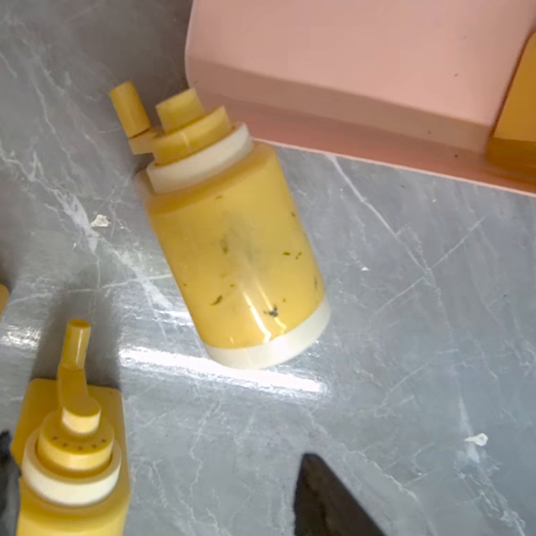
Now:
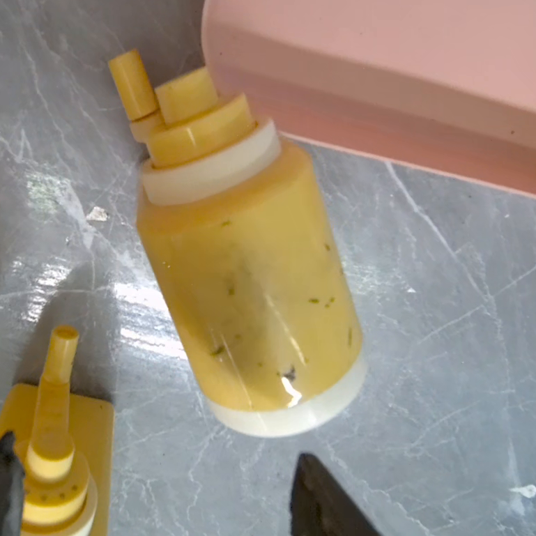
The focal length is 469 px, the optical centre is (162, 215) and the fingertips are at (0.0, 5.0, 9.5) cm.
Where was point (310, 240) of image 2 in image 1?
[280, 208]
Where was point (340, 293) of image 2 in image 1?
[306, 249]
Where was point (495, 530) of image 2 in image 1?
[457, 479]
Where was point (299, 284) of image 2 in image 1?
[275, 241]
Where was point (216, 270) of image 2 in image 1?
[213, 235]
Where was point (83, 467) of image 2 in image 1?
[108, 428]
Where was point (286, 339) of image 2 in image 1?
[268, 284]
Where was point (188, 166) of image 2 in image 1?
[185, 160]
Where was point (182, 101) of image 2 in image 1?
[176, 113]
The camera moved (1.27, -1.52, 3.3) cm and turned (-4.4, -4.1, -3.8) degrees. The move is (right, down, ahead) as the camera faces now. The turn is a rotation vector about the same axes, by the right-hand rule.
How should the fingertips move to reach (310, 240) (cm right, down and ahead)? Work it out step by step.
Match in image 1: (280, 208)
Lens distortion: small
Without the rotation = (280, 208) rotated by (4.4, 4.1, 3.8) degrees = (318, 181)
Disparity in y = 181 − 240 = -59 px
Pixels from centre = 181 − 215 = -34 px
Depth = (focal length × move down − pixels from centre × move ahead) / disparity = (469 × (-1.52) − (-34) × 3.3) / (-59) = (-712.88 − (-112.2)) / (-59) = -600.68 / (-59) = 10.2 cm
Right of the camera = (x − centre x) × depth / focal length = (310 − 162) × 10.2 / 469 = 3.2 cm
Down from the camera = (y − centre y) × depth / focal length = (240 − 215) × 10.2 / 469 = 0.5 cm
From the fingertips = (right, down, depth) − fingertips = (3.2, 0.5, 10.2) − (0.0, 5.0, 9.5) = (3.2, -4.5, 0.7) cm
Would the fingertips close on that exact spot? no
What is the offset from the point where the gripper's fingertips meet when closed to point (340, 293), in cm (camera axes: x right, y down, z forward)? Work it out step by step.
Match in image 1: (306, 249)
Lens distortion: small
Without the rotation = (306, 249) rotated by (4.4, 4.1, 3.8) degrees = (342, 224)
Disparity in y = 224 − 293 = -69 px
Pixels from centre = 224 − 215 = 9 px
Depth = (focal length × move down − pixels from centre × move ahead) / disparity = (469 × (-1.52) − 9 × 3.3) / (-69) = (-712.88 − 29.7) / (-69) = -742.58 / (-69) = 10.8 cm
Right of the camera = (x − centre x) × depth / focal length = (340 − 162) × 10.8 / 469 = 4.1 cm
Down from the camera = (y − centre y) × depth / focal length = (293 − 215) × 10.8 / 469 = 1.8 cm
From the fingertips = (right, down, depth) − fingertips = (4.1, 1.8, 10.8) − (0.0, 5.0, 9.5) = (4.1, -3.2, 1.3) cm
Would the fingertips close on that exact spot? no
